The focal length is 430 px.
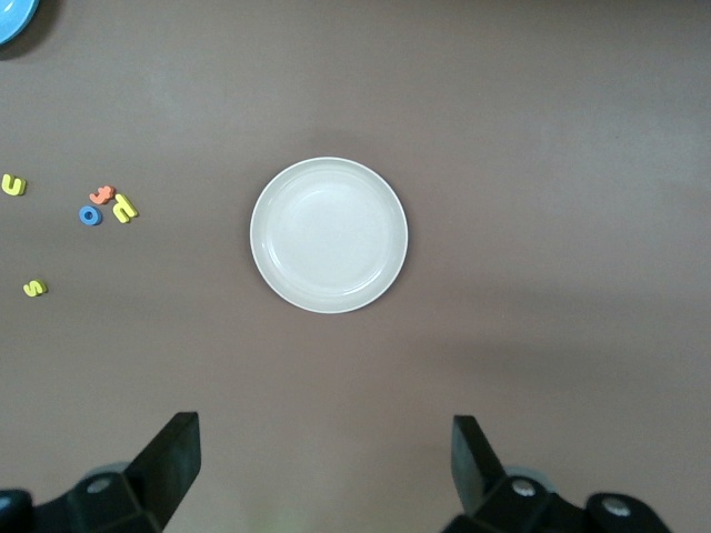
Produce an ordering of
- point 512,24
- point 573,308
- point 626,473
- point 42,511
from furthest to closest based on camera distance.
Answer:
point 626,473 > point 573,308 > point 512,24 > point 42,511

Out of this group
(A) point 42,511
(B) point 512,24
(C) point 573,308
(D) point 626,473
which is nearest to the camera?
(A) point 42,511

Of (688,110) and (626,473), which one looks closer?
(688,110)

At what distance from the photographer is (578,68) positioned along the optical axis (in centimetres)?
51.4

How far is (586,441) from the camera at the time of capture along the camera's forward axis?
23.95 inches

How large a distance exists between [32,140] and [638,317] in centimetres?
83.0

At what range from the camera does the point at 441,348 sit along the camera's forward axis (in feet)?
1.930

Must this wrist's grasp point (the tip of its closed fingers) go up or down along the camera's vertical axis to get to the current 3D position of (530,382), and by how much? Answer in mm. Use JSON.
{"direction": "down", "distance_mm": 99}

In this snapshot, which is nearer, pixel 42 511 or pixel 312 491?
pixel 42 511

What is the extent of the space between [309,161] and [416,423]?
39.0 centimetres

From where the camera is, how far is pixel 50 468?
650 mm

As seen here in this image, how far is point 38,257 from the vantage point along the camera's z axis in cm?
58.4

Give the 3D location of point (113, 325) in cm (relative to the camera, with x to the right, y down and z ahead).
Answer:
(-34.4, 8.1, 60.1)

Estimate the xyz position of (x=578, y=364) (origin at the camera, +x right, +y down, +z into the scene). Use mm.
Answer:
(302, 133, 587)

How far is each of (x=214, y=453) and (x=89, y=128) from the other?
48.3 cm

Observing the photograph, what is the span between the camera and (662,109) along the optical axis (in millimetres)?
520

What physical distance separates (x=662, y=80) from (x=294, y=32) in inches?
17.62

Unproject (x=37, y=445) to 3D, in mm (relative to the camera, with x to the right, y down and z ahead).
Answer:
(-485, 268, 643)

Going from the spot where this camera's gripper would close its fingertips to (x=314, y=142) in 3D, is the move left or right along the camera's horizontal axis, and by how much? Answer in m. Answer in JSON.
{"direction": "left", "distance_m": 0.044}

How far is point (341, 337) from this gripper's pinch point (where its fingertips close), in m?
0.429

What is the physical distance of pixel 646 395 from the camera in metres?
0.592

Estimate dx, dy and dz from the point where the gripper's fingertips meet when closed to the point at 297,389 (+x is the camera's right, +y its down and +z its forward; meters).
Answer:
(-0.076, 0.112, 0.445)

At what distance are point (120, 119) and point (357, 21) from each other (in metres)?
0.321

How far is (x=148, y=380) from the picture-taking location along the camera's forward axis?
61.6 cm

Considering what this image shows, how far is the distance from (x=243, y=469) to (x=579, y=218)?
0.590 metres

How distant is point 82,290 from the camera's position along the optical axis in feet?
1.943

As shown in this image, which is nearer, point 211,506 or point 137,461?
point 137,461
